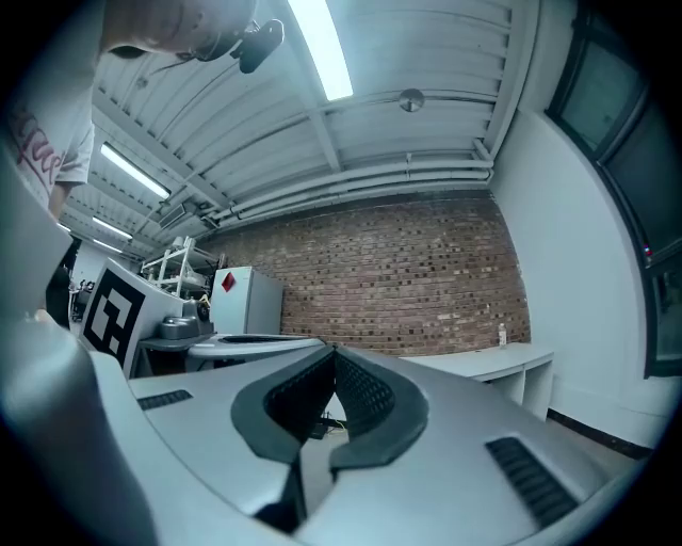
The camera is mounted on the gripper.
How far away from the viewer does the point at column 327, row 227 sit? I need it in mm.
Approximately 1931 mm.

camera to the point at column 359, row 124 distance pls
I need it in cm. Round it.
The camera is 132 cm from the point at column 359, row 124.

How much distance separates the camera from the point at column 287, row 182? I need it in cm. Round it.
Estimated at 203 cm.

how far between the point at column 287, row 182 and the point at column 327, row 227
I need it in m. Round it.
I'd say 0.91 m.

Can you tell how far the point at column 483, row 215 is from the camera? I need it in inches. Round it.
57 in.

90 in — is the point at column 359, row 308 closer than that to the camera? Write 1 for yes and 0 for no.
1

